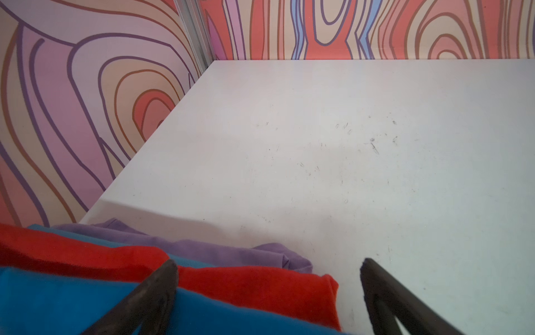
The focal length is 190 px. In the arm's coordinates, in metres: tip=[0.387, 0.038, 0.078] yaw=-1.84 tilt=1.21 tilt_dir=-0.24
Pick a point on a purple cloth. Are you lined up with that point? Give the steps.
Purple cloth: at (202, 246)
Spot straight below the gripper: (275, 298)
Offset right in the picture ≈ -0.059 m
Offset up in the picture ≈ 0.034 m
Picture right, in the arm's axes = (cos(yaw), sin(yaw)) = (cos(-1.84), sin(-1.84)) = (-0.266, -0.964)
Picture up, in the arm's axes = (-sin(yaw), cos(yaw)) = (0.964, -0.266)
Move = offset right × picture right + offset up × picture up = -0.059 × (-0.266, -0.964) + 0.034 × (0.964, -0.266) = (0.048, 0.048) m
Target = tip + move = (0.387, 0.038) + (0.048, 0.048) = (0.435, 0.086) m
Distance to move = √(0.048² + 0.048²) = 0.068 m
Lined up (within 0.02 m)? 0.068 ≥ 0.02, so no
